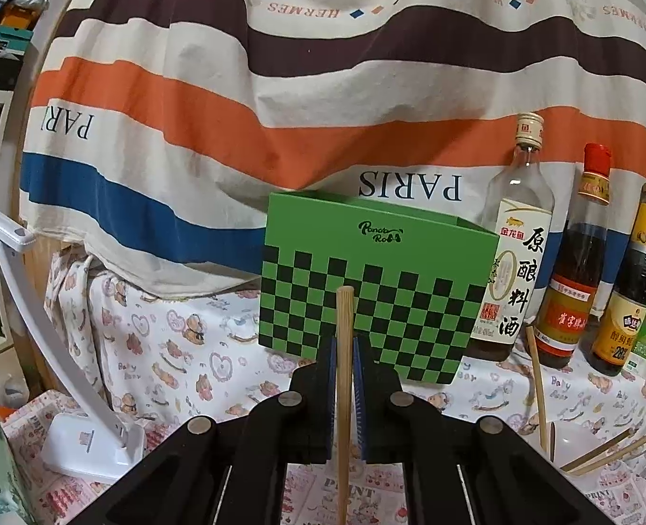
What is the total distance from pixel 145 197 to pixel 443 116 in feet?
1.108

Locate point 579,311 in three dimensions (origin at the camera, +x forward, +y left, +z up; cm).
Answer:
(21.7, -27.0, -5.1)

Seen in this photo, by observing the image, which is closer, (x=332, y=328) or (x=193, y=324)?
(x=332, y=328)

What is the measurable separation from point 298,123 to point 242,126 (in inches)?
2.19

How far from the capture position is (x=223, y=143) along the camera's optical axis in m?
0.262

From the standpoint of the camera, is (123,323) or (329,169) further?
(123,323)

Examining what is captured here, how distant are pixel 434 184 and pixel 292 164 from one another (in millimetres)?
167

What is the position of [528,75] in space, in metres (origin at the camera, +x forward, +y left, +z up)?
(0.226, -0.237, 0.222)

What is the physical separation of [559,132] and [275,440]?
0.353 metres

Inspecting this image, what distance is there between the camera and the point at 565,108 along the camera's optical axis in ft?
0.650

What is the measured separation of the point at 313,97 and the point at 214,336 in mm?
258

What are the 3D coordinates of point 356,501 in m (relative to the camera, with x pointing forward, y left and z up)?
(0.220, -0.030, -0.241)

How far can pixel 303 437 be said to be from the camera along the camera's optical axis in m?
0.068

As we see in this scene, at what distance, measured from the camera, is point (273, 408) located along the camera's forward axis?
0.244ft

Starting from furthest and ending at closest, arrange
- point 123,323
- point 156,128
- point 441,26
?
point 123,323 > point 156,128 > point 441,26

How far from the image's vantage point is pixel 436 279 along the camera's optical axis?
199 mm

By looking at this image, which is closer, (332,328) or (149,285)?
(332,328)

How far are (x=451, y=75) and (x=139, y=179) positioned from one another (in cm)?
34.9

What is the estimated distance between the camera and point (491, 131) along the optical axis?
0.283 metres

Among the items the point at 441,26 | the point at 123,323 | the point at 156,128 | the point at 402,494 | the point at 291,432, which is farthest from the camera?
the point at 123,323

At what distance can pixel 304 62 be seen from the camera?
0.262m

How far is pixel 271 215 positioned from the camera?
0.216m

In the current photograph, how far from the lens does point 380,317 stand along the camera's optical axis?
0.708 feet
